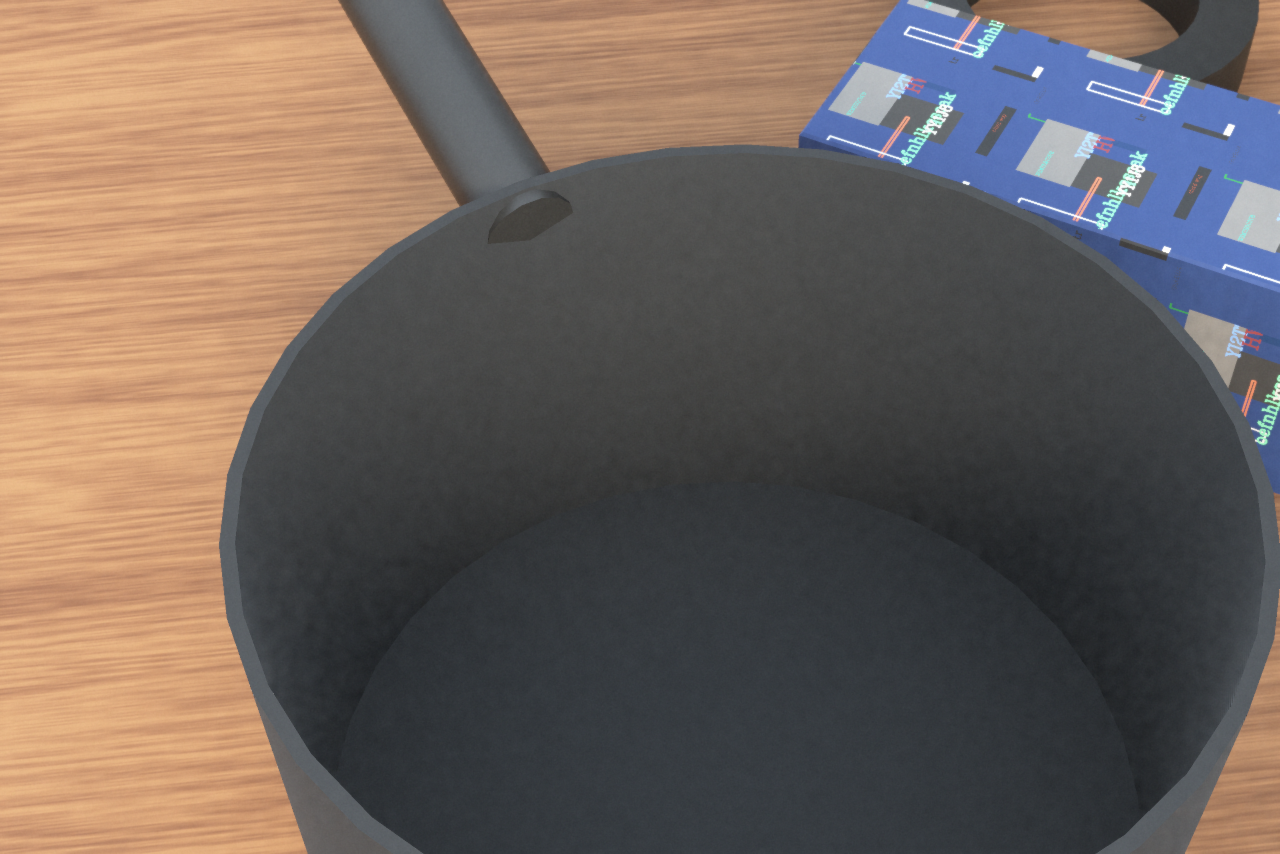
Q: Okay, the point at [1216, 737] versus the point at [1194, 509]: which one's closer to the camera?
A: the point at [1216, 737]
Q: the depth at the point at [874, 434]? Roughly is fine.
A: ~489 mm
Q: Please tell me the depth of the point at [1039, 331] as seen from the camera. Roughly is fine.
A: ~433 mm
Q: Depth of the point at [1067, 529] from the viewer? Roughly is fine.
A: ~459 mm
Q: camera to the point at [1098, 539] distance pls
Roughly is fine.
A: ~449 mm
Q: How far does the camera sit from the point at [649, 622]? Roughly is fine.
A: ~484 mm
